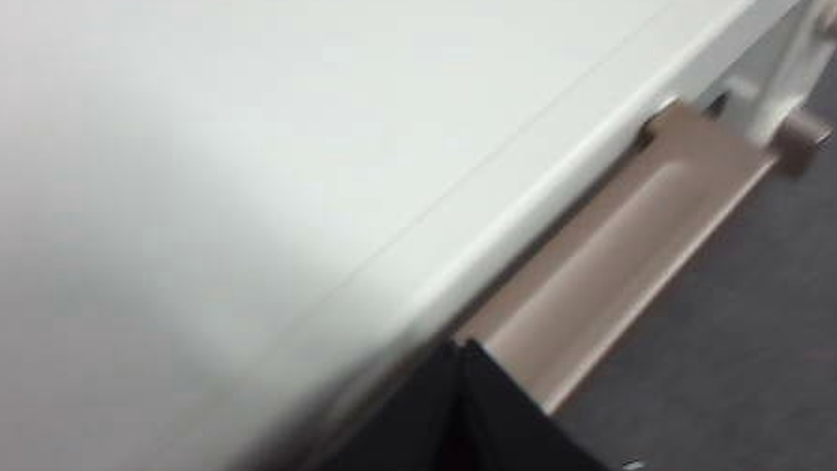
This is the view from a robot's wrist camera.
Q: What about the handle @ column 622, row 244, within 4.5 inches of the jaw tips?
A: yes
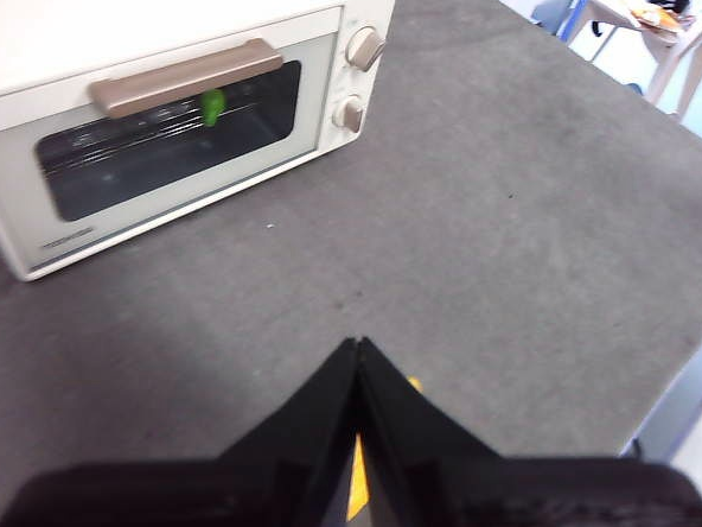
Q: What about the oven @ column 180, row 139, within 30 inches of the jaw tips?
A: yes
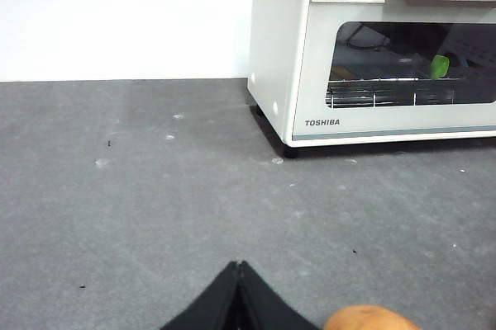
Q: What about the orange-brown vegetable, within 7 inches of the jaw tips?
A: yes
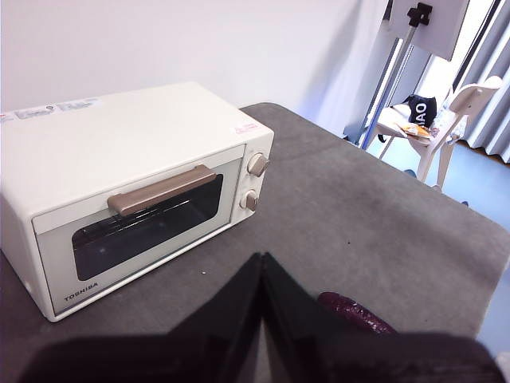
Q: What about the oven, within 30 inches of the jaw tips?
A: yes
